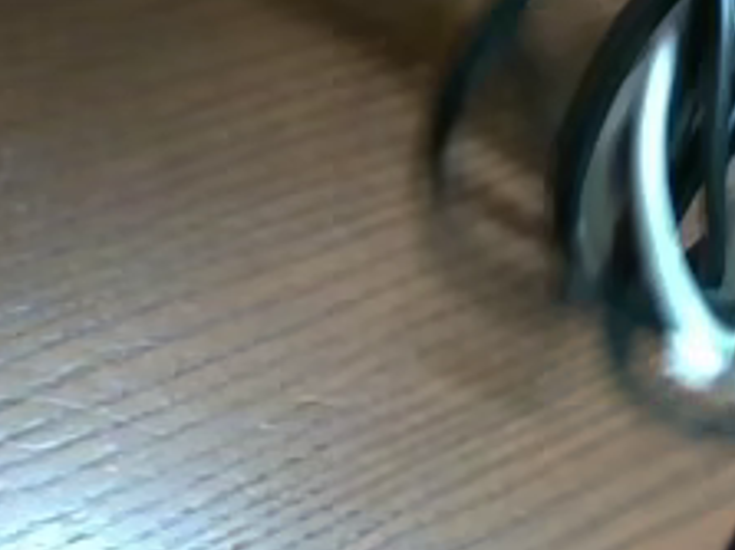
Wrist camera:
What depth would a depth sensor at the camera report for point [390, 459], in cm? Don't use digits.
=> Twenty centimetres.
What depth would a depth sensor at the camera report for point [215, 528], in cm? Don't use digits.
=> Nineteen centimetres.
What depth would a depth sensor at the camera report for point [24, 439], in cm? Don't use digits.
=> Seventeen centimetres.
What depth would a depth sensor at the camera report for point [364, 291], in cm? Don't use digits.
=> Nineteen centimetres.
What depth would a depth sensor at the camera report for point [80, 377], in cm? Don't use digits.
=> Eighteen centimetres.
